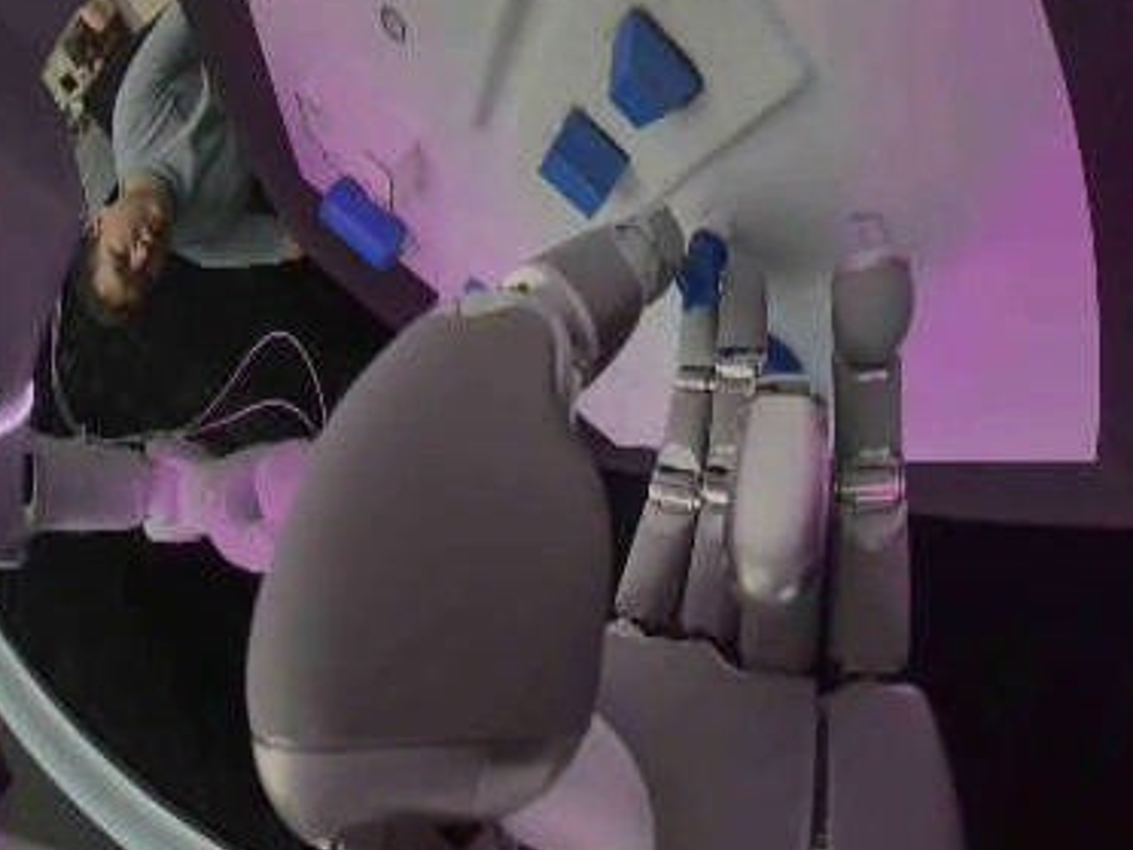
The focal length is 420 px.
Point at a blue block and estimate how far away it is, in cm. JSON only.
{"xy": [653, 74], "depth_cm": 8.2}
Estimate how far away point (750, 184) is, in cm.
11.3
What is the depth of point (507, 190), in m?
0.174
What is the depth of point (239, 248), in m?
0.840
